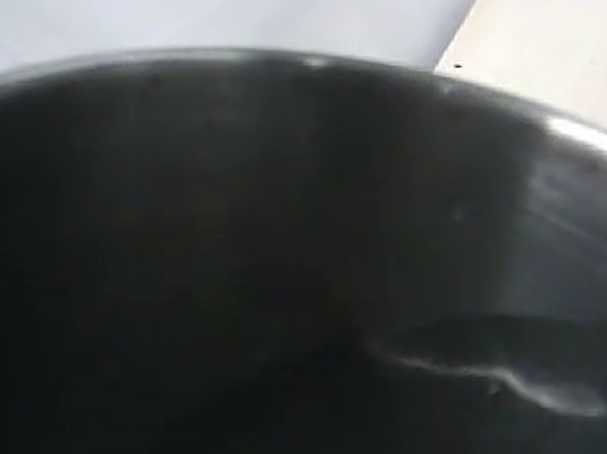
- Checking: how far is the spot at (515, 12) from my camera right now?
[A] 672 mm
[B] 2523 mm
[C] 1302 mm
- A
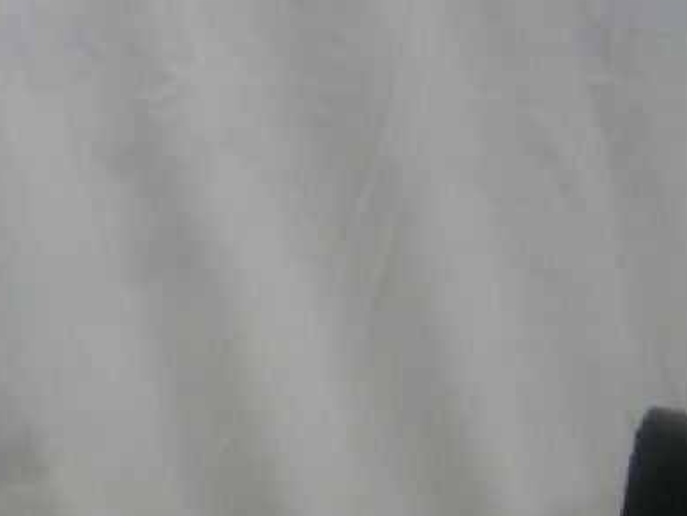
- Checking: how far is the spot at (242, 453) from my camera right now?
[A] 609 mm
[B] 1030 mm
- A
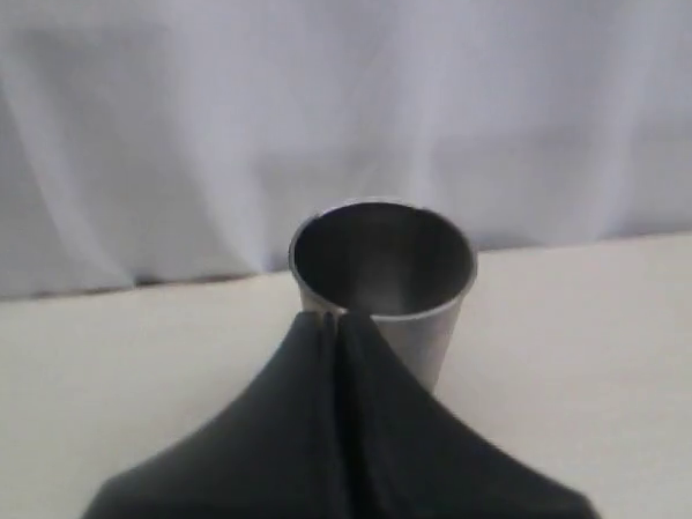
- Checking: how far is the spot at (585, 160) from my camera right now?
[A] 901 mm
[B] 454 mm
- B
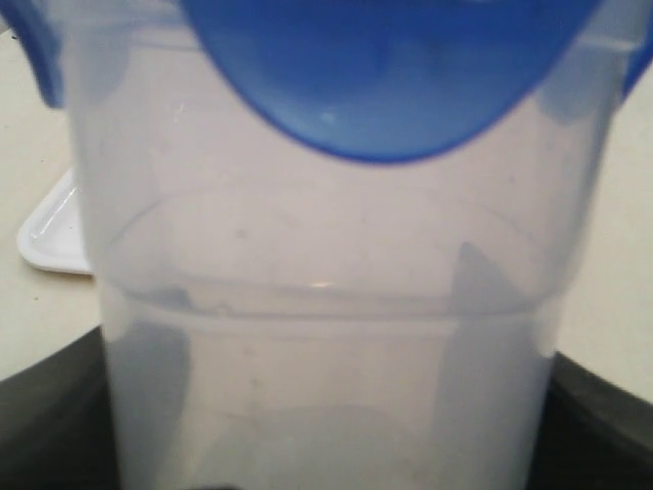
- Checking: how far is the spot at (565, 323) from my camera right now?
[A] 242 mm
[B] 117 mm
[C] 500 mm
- A
